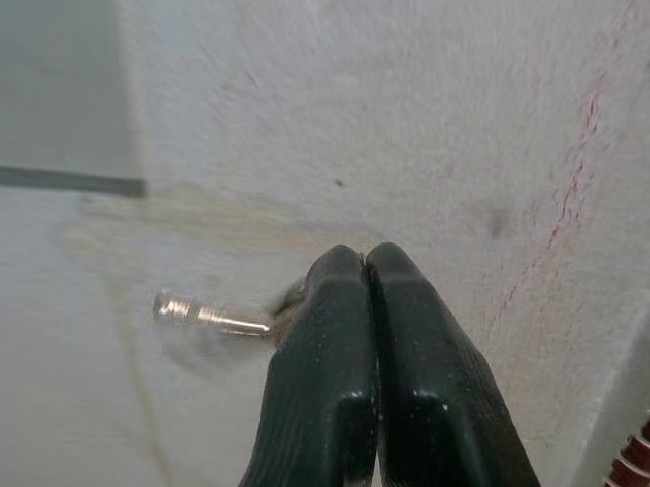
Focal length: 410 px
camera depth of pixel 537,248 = 213 mm
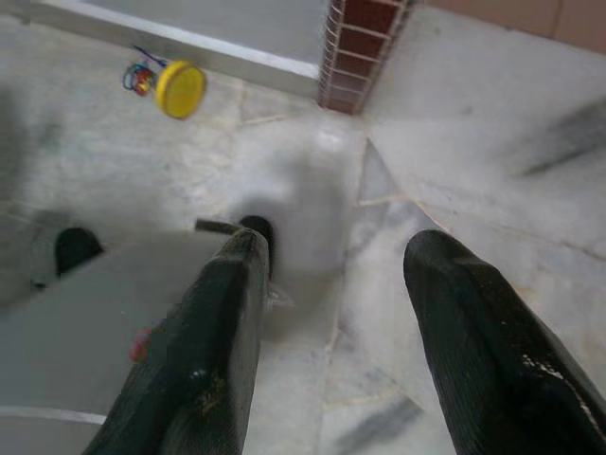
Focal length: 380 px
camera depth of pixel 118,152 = 648 mm
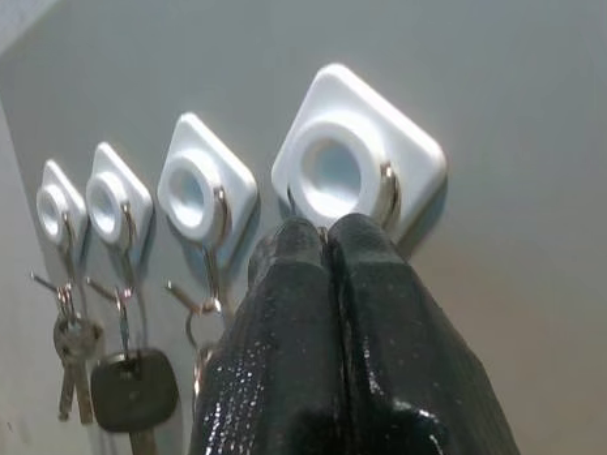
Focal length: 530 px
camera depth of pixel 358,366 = 64 mm
